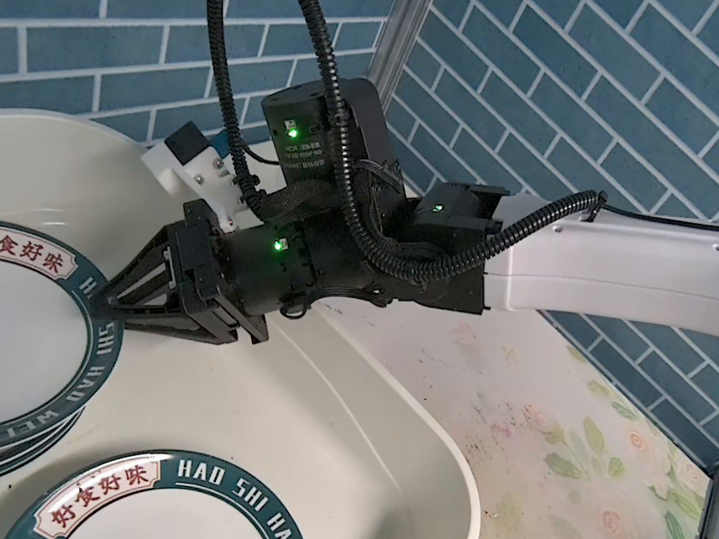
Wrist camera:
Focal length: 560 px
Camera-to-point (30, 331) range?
0.446 m.
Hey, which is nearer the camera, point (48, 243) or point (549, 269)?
Point (549, 269).
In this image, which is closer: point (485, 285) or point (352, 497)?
Point (485, 285).
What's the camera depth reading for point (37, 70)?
0.537 m.
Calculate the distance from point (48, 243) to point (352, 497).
0.296 m.
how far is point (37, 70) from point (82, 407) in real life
0.268 m.
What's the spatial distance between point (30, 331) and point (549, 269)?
0.364 m.
